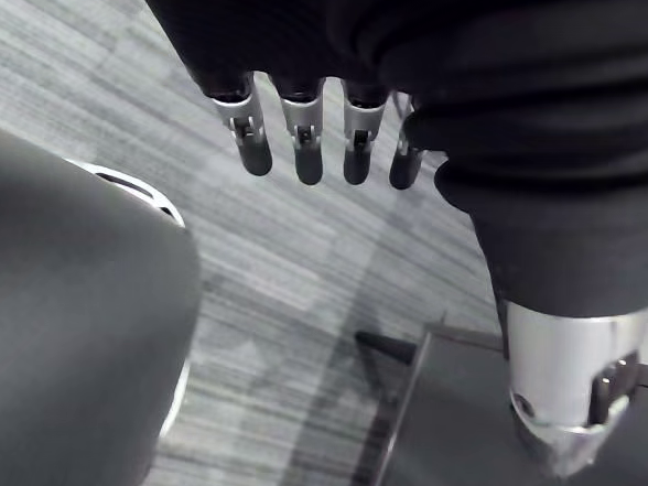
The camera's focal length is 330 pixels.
What is the depth value of the floor near (x=303, y=277) (cm)? Number only.
Answer:
65.3
Is the spot at (x=303, y=93) nearer to the point the photo was taken from than the spot at (x=281, y=454)?
Answer:
Yes
Could you estimate how far the spot at (x=254, y=281) is from the camera (cm)? Number only.
Answer:
61.7
